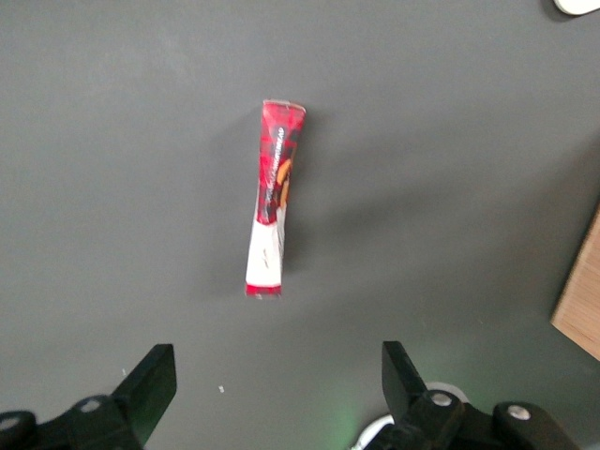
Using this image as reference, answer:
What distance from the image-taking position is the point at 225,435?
0.609 meters

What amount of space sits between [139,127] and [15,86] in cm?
13.2

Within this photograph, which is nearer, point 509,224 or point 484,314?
point 509,224

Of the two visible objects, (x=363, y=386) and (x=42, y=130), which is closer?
(x=42, y=130)

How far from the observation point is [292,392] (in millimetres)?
593

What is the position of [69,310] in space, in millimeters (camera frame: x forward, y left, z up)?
(499, 322, -112)

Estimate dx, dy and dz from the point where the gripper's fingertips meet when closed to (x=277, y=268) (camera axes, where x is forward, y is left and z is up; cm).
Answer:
(23.8, 1.5, 1.0)

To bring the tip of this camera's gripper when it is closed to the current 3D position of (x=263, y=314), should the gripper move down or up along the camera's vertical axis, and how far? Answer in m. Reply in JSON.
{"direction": "down", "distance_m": 0.072}

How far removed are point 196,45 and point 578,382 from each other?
2.699 ft

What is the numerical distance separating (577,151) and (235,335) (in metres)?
0.549

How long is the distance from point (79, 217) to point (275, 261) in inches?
10.41

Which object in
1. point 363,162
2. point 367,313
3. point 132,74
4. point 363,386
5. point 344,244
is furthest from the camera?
point 363,386

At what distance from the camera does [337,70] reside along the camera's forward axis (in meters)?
0.430

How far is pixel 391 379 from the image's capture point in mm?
134

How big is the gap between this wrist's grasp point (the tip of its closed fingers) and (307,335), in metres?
0.408

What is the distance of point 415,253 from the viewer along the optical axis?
52.8cm

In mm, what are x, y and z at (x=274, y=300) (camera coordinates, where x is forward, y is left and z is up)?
(528, 41, -102)

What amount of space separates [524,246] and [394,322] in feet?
0.745

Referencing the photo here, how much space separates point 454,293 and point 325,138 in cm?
31.4

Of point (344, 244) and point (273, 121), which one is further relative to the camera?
point (344, 244)

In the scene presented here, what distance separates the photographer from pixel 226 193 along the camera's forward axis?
467 mm

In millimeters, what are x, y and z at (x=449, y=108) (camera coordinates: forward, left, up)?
(460, -186, 154)

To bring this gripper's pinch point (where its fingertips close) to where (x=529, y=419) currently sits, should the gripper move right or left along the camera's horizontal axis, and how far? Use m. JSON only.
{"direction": "right", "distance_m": 0.070}

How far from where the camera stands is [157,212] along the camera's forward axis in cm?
46.5

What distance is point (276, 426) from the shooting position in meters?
0.614

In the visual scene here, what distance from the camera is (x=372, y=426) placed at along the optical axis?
0.637 m

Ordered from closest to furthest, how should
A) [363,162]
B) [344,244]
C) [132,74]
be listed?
[132,74], [363,162], [344,244]
